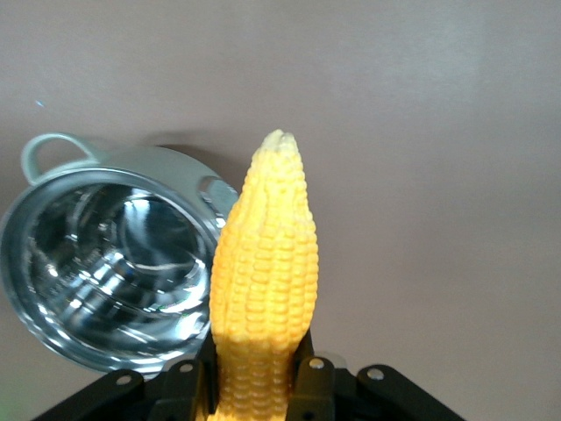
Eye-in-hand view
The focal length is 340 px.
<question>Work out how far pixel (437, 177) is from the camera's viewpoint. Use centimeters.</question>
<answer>About 42.5 centimeters from the camera.</answer>
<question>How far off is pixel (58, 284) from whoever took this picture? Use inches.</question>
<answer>Close to 14.9 inches.</answer>
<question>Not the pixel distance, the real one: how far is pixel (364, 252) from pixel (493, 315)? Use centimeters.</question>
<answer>The distance is about 21.5 centimeters.</answer>
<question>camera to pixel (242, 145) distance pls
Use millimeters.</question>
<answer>Roughly 422 millimeters from the viewpoint.</answer>
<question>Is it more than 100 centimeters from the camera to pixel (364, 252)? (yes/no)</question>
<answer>no</answer>
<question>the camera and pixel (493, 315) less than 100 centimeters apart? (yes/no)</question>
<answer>yes</answer>
